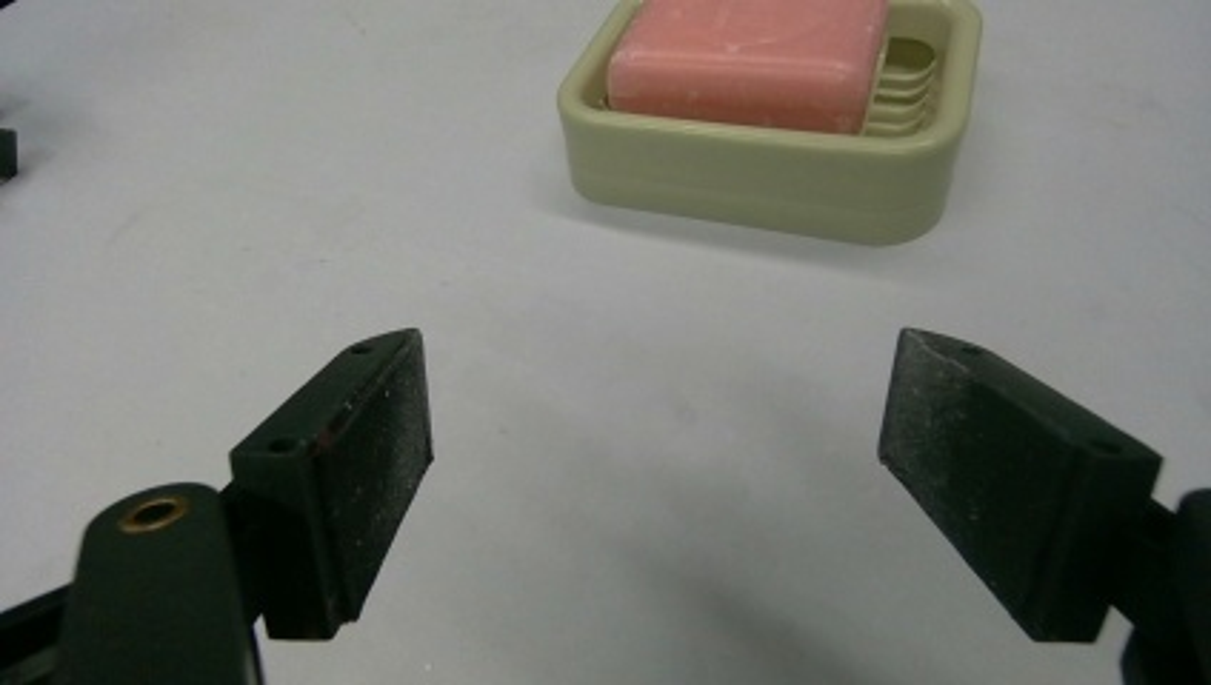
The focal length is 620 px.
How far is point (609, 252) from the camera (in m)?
0.202
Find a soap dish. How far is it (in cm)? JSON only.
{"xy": [835, 186], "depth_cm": 17.4}
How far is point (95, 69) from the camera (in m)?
0.358
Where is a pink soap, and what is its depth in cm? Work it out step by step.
Location: (758, 64)
Opposite edges: (609, 67), (875, 67)
Size in the image = 875 − 609 = 266 px
True size ≈ 7.6 cm
Depth = focal length × true size / size in the image = 620 × 7.6 / 266 = 17.7 cm
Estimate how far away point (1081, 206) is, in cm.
17.9
